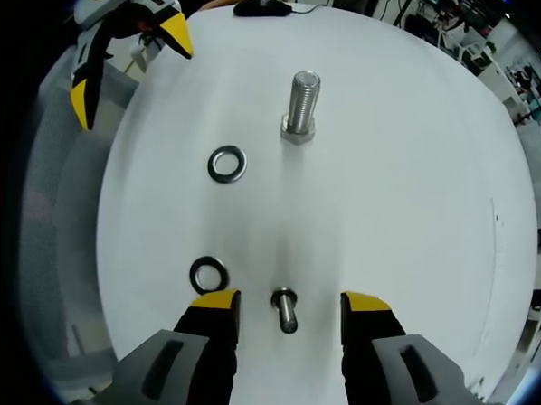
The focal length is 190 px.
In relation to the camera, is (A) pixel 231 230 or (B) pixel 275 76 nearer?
(A) pixel 231 230

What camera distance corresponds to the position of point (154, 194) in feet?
0.533

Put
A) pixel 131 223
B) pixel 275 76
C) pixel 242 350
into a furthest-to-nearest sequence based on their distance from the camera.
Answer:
1. pixel 275 76
2. pixel 131 223
3. pixel 242 350

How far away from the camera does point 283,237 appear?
0.152 metres

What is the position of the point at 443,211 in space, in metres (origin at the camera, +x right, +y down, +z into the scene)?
(0.195, 0.008, 0.151)

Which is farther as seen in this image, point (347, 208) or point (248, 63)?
point (248, 63)

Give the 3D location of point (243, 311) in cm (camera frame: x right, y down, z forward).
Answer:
(-2.3, 9.0, 14.0)

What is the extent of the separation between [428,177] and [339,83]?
150 millimetres

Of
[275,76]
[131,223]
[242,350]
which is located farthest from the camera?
[275,76]

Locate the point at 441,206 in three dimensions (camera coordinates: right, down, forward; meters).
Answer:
(0.191, 0.002, 0.153)

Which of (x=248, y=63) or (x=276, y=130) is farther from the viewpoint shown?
(x=248, y=63)

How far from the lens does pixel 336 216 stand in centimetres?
15.4

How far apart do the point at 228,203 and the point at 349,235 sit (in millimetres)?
105

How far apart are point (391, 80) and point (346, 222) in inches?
8.66

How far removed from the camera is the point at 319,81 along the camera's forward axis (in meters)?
0.105

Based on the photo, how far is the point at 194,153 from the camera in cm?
16.9

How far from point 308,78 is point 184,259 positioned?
0.169m

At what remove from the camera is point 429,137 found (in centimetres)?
17.1

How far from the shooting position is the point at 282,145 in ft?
0.551

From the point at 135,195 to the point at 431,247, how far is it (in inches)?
12.30

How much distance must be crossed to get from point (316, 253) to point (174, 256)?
123 mm

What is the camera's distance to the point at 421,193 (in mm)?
156

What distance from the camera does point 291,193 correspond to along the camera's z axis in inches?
6.26
